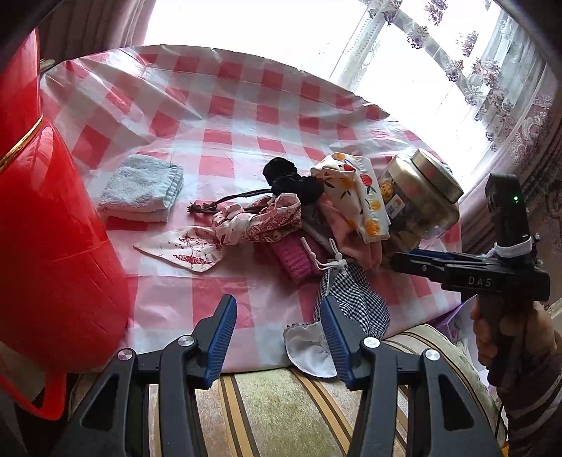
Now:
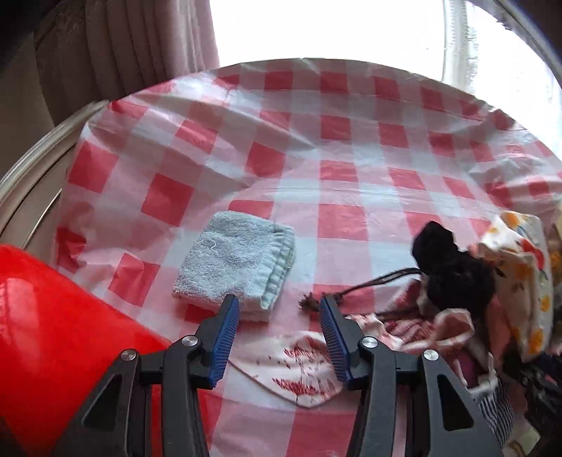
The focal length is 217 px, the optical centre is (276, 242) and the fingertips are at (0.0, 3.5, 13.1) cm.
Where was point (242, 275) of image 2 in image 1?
[150, 188]
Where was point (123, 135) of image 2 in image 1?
[69, 90]
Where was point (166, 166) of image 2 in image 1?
[94, 120]
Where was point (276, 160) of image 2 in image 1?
[172, 126]
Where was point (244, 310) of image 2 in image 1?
[151, 211]
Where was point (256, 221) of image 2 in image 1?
[158, 160]
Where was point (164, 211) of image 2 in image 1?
[87, 155]
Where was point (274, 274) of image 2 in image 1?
[170, 190]
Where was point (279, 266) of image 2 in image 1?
[173, 187]
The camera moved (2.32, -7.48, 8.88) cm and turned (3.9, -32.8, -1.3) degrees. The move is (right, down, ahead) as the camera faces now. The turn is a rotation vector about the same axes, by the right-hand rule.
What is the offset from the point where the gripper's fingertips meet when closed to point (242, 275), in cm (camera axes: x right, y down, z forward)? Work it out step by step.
Same point in image 1: (150, 188)
Lens distortion: too large to triangulate
Estimated depth ≈ 17.5 cm
Right of the camera = (x - centre x) × depth / focal length = (242 - 276) × 17.5 / 217 = -2.7 cm
Down from the camera = (y - centre y) × depth / focal length = (275 - 242) × 17.5 / 217 = 2.7 cm
Offset = (right, down, depth) - fingertips = (-2.7, 2.7, 17.5) - (0.0, 3.5, 13.1) = (-2.7, -0.8, 4.4) cm
Between the fingers? no
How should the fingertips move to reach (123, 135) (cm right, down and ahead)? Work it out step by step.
Same point in image 1: (69, 90)
Lens distortion: too large to triangulate
Estimated depth ≈ 19.7 cm
Right of the camera ≈ -19.4 cm
Down from the camera ≈ -13.6 cm
Offset = (right, down, depth) - fingertips = (-19.4, -13.6, 19.7) - (0.0, 3.5, 13.1) = (-19.4, -17.1, 6.6) cm
Between the fingers? no
